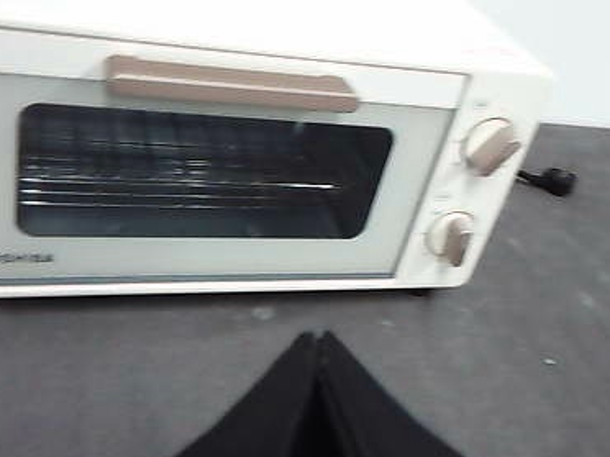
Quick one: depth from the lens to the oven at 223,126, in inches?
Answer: 17.1 in
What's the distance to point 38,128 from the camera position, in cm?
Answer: 39.7 cm
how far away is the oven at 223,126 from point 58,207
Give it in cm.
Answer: 10.6 cm
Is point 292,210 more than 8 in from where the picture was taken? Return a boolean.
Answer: true
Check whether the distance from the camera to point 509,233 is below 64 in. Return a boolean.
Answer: true
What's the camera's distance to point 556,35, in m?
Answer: 0.890 m
